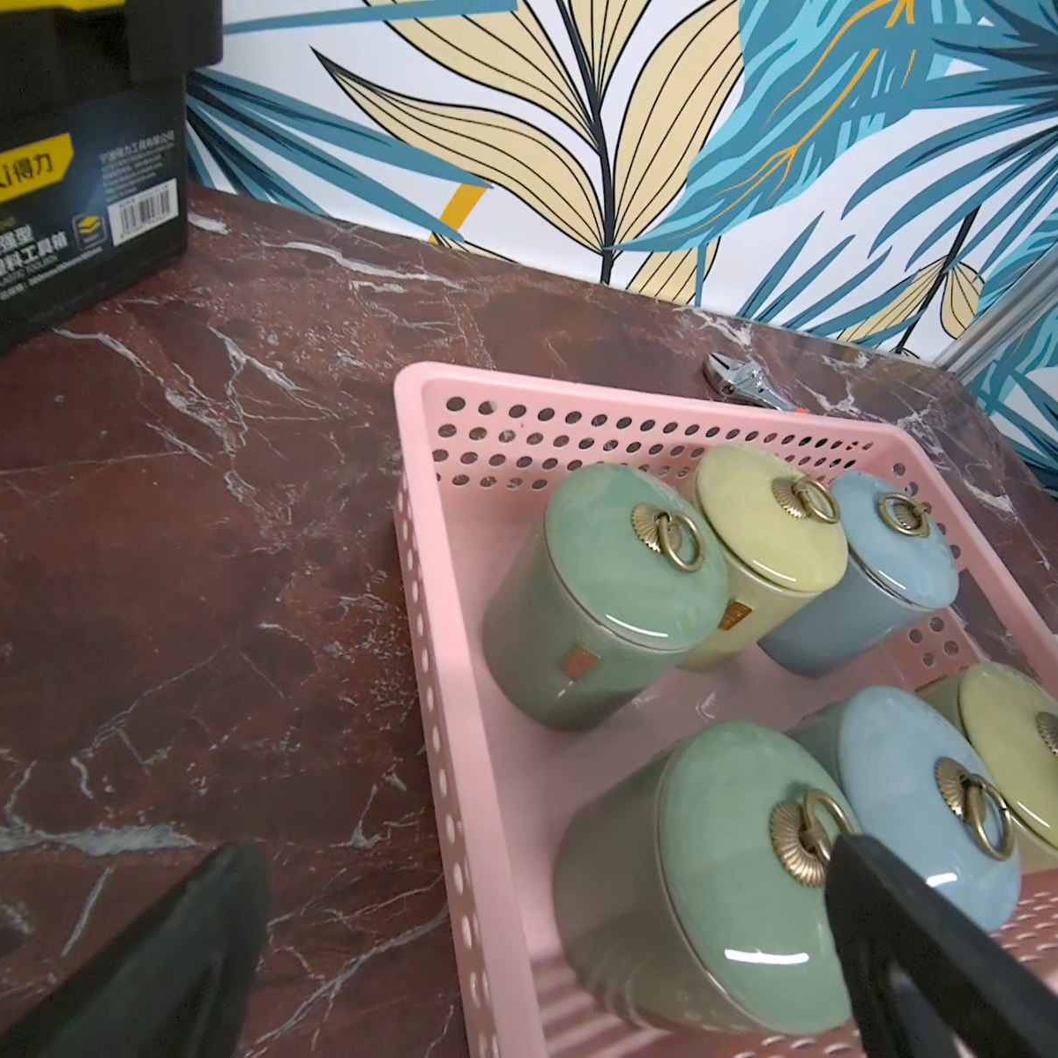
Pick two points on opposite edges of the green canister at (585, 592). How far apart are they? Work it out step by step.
True size ~ 7.2 cm
Endpoints: (519, 552), (685, 654)
Apparent size = sqrt((685 - 519)**2 + (654 - 552)**2) = 195 px
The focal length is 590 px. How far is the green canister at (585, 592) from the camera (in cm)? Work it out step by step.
Distance from the camera = focal length * true size / apparent size = 590 * 7.2 / 195 = 21.8 cm
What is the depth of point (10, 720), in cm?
19.6
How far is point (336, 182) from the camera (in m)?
0.43
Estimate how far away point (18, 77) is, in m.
0.20
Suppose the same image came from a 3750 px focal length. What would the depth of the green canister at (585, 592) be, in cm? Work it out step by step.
Distance from the camera = focal length * true size / apparent size = 3750 * 7.2 / 195 = 138.5 cm
